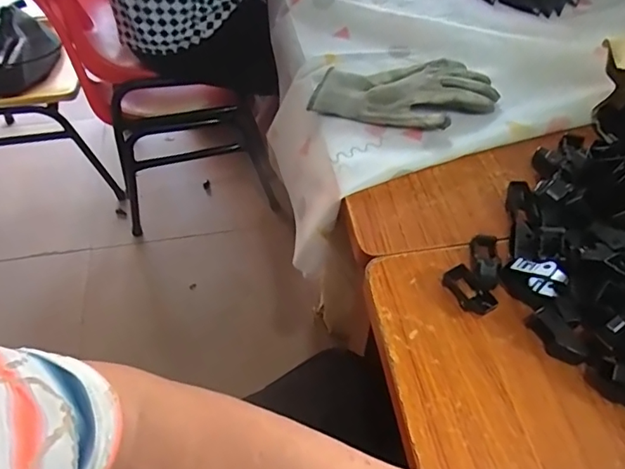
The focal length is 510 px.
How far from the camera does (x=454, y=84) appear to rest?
59.3 cm

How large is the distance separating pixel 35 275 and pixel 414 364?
1.06 meters

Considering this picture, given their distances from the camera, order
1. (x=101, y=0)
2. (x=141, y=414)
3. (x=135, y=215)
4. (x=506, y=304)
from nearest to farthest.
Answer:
(x=141, y=414), (x=506, y=304), (x=135, y=215), (x=101, y=0)

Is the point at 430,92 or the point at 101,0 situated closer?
the point at 430,92

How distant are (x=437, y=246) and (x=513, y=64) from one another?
31.5 centimetres

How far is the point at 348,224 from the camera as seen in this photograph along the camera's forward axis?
0.51 m

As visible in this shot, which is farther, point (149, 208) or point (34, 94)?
point (149, 208)

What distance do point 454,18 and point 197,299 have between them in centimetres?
77.1

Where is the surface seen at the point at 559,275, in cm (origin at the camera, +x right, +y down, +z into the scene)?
(20.5, 3.4, 41.9)

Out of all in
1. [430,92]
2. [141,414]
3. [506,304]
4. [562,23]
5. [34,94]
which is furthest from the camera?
[34,94]

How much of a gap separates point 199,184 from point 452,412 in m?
1.04

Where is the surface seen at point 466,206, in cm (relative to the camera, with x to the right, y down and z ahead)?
(15.8, -2.8, 51.9)

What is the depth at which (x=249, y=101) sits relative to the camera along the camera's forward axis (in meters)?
1.02

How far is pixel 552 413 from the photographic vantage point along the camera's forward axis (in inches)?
15.46

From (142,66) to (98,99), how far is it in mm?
150

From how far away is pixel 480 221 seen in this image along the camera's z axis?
1.667 feet

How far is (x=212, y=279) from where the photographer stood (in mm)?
1162

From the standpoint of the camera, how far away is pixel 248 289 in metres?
1.12

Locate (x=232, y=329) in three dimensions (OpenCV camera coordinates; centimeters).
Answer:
(-17.1, 20.5, 108.7)

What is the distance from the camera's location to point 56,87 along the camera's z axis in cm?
106.4

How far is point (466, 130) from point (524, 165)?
7.3 cm

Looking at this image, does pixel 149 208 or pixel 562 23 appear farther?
pixel 149 208

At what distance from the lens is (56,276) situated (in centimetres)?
119.1
